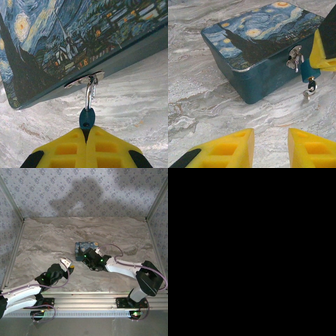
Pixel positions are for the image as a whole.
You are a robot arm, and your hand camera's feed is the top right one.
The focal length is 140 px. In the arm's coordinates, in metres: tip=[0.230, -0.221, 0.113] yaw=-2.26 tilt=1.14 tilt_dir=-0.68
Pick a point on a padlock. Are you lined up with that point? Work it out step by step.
Padlock: at (309, 72)
Going straight down, the gripper lands at: (271, 163)
Gap right in the picture ~ 0.045 m
Gap up in the picture ~ 0.080 m
Picture right, in the arm's axes = (cos(yaw), sin(yaw)) = (cos(-2.26), sin(-2.26)) = (-0.636, -0.772)
Picture up, in the arm's axes = (-sin(yaw), cos(yaw)) = (0.772, -0.636)
Move = gap right * picture right + gap up * picture up = 0.045 * (-0.636, -0.772) + 0.080 * (0.772, -0.636) = (0.033, -0.086) m
Goal = tip + move = (0.230, -0.221) + (0.033, -0.086) = (0.263, -0.307) m
Distance to move = sqrt(0.033**2 + (-0.086)**2) = 0.092 m
Lined up (within 0.02 m)? 0.092 >= 0.02, so no
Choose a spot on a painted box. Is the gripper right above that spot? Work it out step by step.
Painted box: at (260, 45)
Going straight down, the gripper lands at: (271, 163)
Gap right in the picture ~ -0.014 m
Gap up in the picture ~ 0.124 m
Picture right, in the arm's axes = (cos(yaw), sin(yaw)) = (cos(-2.26), sin(-2.26)) = (-0.636, -0.772)
Picture up, in the arm's axes = (-sin(yaw), cos(yaw)) = (0.772, -0.636)
Move = gap right * picture right + gap up * picture up = -0.014 * (-0.636, -0.772) + 0.124 * (0.772, -0.636) = (0.105, -0.068) m
Goal = tip + move = (0.230, -0.221) + (0.105, -0.068) = (0.335, -0.289) m
Distance to move = sqrt(0.105**2 + (-0.068)**2) = 0.125 m
Lined up (within 0.02 m)? 0.125 >= 0.02, so no
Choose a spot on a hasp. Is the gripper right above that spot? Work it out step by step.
Hasp: at (295, 55)
Going straight down, the gripper lands at: (271, 163)
Gap right in the picture ~ 0.034 m
Gap up in the picture ~ 0.117 m
Picture right, in the arm's axes = (cos(yaw), sin(yaw)) = (cos(-2.26), sin(-2.26)) = (-0.636, -0.772)
Picture up, in the arm's axes = (-sin(yaw), cos(yaw)) = (0.772, -0.636)
Move = gap right * picture right + gap up * picture up = 0.034 * (-0.636, -0.772) + 0.117 * (0.772, -0.636) = (0.069, -0.101) m
Goal = tip + move = (0.230, -0.221) + (0.069, -0.101) = (0.299, -0.322) m
Distance to move = sqrt(0.069**2 + (-0.101)**2) = 0.122 m
Lined up (within 0.02 m)? 0.122 >= 0.02, so no
